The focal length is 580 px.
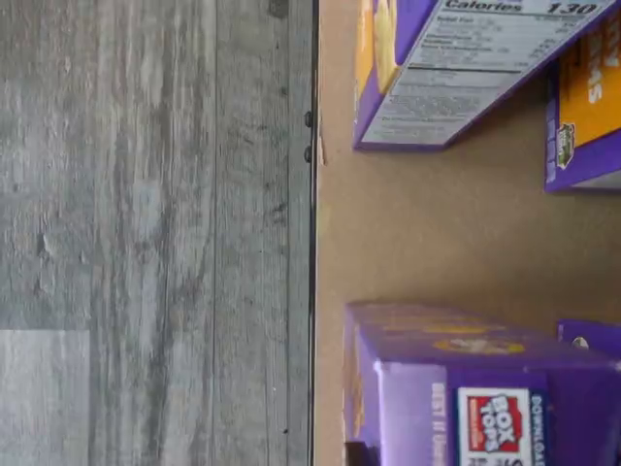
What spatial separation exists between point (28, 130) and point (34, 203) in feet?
0.152

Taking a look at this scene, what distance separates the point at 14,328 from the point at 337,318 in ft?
0.680

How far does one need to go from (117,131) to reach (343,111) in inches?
6.04

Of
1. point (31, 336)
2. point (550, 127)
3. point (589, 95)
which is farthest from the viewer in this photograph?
point (31, 336)

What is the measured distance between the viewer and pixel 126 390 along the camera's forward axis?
0.367m

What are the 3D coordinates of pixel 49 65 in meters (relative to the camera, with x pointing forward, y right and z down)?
(0.375, -0.172, -0.113)

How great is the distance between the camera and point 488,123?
0.314 m

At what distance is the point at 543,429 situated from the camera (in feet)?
0.358

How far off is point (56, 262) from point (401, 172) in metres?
0.221

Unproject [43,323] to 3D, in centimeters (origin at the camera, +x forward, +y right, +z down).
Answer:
(36.7, -17.1, 5.0)

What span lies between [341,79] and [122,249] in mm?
173

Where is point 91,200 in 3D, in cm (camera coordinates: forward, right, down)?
(37.2, -14.4, -2.7)

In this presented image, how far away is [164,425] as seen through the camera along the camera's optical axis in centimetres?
36.8

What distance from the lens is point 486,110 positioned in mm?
232

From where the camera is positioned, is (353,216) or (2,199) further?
(2,199)

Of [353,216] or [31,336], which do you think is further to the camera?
[31,336]

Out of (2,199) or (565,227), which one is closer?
(565,227)

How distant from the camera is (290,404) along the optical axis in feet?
1.223

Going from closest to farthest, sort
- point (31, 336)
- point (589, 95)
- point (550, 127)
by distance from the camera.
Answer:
point (589, 95), point (550, 127), point (31, 336)

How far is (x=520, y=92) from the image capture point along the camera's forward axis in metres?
0.315

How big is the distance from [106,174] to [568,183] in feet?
0.889

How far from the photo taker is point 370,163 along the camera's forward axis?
31.3 cm

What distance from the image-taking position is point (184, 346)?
371 mm
